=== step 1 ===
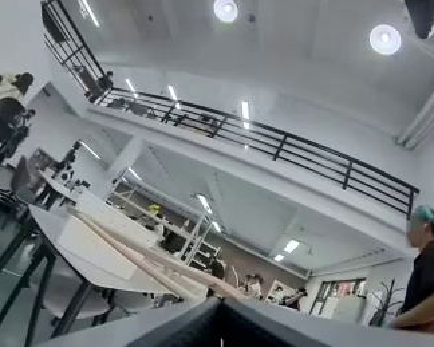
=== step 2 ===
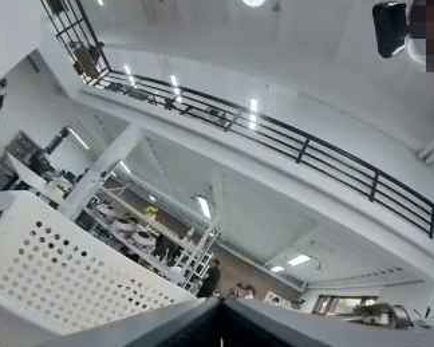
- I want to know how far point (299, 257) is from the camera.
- Roughly 4.03 m.
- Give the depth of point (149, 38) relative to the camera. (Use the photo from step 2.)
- Roughly 5.40 m from the viewpoint.
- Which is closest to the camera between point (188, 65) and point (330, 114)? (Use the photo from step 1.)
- point (330, 114)
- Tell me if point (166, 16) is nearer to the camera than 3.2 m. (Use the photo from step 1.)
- nope
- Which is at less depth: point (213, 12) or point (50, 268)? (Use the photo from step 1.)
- Closer: point (50, 268)
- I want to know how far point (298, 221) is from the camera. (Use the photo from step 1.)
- The depth is 4.04 m.
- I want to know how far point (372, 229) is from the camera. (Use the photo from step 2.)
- Maybe 2.23 m.
